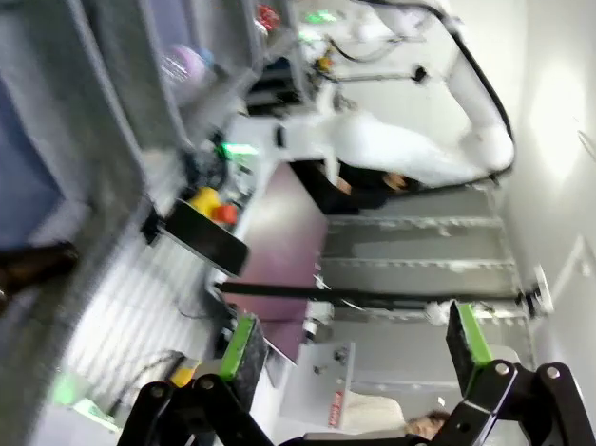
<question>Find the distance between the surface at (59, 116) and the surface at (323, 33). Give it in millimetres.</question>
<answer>1733</answer>
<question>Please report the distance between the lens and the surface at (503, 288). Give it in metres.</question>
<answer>2.857</answer>
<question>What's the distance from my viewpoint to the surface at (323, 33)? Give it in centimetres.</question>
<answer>166.0</answer>
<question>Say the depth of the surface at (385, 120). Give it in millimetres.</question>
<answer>3551</answer>
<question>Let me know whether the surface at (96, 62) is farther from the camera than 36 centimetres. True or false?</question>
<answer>False.</answer>
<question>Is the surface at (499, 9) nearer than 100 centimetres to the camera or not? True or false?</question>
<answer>False.</answer>
